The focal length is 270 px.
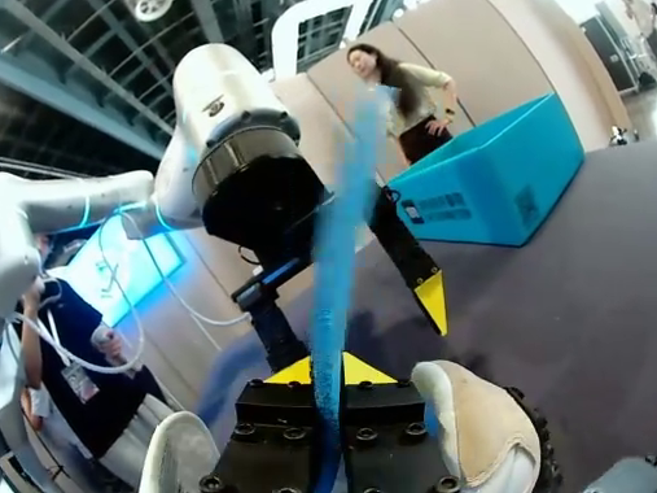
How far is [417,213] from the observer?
1.701 feet

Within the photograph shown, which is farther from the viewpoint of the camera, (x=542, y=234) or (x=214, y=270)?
(x=214, y=270)

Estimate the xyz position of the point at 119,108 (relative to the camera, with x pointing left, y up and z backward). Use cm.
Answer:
(384.5, 258.2, -344.9)

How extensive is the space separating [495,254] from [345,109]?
1.762 meters

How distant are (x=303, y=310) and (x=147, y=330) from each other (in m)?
1.674

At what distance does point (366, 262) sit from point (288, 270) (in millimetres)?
521

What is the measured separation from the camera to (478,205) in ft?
1.102

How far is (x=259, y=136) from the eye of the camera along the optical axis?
0.133 m

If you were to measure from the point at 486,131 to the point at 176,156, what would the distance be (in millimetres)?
644

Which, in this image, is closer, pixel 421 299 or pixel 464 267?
pixel 421 299

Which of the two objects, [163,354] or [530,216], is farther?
[163,354]

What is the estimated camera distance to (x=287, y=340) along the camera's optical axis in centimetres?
17.5

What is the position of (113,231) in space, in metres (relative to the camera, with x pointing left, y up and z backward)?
(1.562, 0.122, -1.531)

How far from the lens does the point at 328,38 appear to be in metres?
4.614

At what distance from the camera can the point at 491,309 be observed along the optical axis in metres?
0.247

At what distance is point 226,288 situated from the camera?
6.138 feet

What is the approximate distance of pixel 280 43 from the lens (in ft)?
13.719
